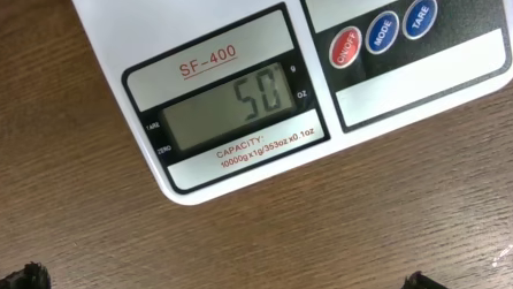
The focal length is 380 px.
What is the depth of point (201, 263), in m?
0.18
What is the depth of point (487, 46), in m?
0.14
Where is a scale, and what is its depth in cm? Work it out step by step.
Position in the image: (278, 54)
Edge pixels: (107, 78), (511, 78)
Apparent size = 511 - 107 = 404 px
Physical size: about 15.9 cm
Distance = focal length * physical size / apparent size = 380 * 15.9 / 404 = 15.0 cm
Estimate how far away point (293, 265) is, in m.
0.18
